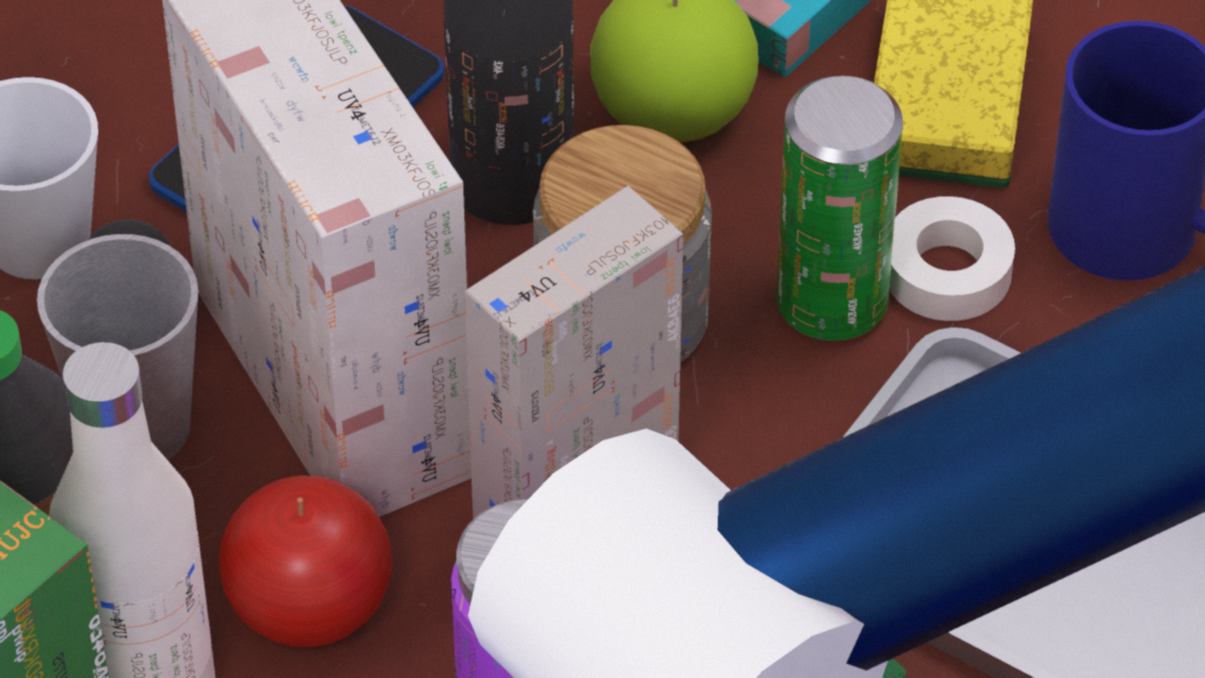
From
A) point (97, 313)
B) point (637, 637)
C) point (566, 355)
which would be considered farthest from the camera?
point (97, 313)

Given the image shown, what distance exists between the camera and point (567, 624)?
1.450 m

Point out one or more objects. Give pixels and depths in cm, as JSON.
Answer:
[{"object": "cup", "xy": [43, 173], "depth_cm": 202.1}]

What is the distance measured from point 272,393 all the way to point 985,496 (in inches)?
22.69

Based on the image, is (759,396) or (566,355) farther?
(759,396)

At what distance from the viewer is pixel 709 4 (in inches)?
79.49

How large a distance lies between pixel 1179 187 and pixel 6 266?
21.81 inches

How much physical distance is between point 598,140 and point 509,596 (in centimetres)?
50.0

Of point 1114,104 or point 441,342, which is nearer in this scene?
point 441,342

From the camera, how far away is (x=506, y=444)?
71.81 inches

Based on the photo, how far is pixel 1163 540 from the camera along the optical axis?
1.905 meters

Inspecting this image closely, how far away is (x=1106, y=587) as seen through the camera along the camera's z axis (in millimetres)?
1889

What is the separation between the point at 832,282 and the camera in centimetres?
194.3

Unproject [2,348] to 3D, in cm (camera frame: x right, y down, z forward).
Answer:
(-24.7, 0.4, 173.7)

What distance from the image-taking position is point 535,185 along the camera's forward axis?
6.591 ft

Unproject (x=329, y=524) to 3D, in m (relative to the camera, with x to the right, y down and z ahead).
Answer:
(-0.119, 0.080, 1.830)

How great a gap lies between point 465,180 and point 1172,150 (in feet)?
1.106

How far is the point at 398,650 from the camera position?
187.1cm
